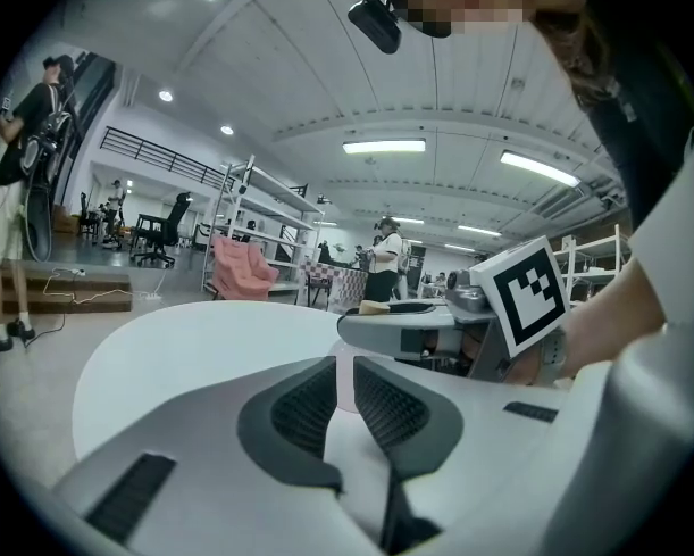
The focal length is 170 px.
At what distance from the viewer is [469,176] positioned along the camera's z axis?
8.024 feet

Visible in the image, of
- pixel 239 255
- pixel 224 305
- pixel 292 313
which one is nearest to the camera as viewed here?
pixel 224 305

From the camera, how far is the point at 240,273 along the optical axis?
181.3cm

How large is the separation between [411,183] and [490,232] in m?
2.521

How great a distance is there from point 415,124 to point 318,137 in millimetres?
1594

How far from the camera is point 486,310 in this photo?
10.7 cm

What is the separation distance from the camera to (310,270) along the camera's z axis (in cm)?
209.1

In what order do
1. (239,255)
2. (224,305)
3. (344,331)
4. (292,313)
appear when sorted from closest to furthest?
1. (344,331)
2. (224,305)
3. (292,313)
4. (239,255)

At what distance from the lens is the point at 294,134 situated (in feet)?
7.183

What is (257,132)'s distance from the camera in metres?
2.141

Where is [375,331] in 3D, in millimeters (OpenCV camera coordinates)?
(24, 46, 143)

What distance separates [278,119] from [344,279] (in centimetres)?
269.9

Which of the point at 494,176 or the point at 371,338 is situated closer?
the point at 371,338

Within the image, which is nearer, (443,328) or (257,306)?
(443,328)

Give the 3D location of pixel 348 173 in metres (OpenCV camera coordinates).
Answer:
(0.027, -2.333, 3.453)

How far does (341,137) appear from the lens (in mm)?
2283

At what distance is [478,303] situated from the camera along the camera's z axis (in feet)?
0.367

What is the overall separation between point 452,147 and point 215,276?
3550 millimetres

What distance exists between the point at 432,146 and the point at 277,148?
2.679 metres

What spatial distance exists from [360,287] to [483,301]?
227.2 cm

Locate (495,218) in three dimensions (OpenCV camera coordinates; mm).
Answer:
(3849, -1510, 3467)

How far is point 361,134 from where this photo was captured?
215.2 cm

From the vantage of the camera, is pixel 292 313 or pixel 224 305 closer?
pixel 224 305
